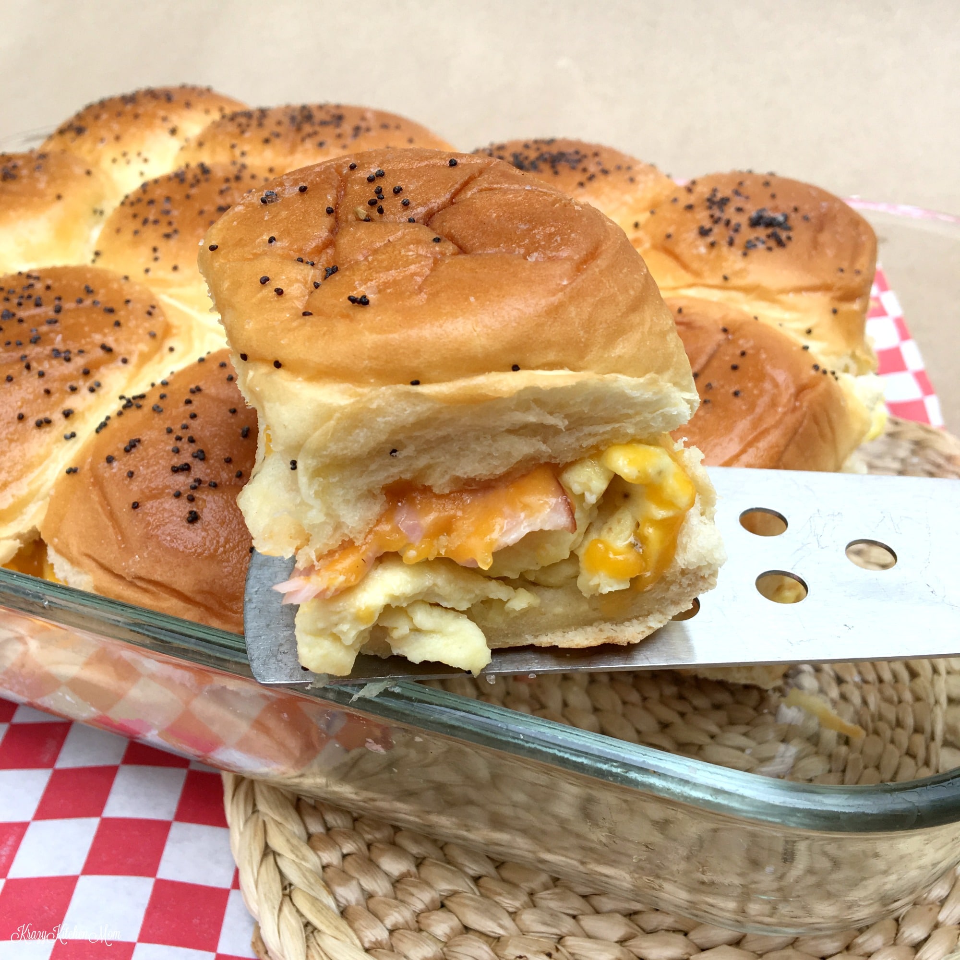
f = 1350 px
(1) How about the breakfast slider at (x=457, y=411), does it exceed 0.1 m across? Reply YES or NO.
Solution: NO
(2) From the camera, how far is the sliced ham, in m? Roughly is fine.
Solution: The sliced ham has a depth from the camera of 0.19 m.
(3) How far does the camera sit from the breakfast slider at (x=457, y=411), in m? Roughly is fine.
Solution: The distance between the lens and the breakfast slider at (x=457, y=411) is 0.18 m.
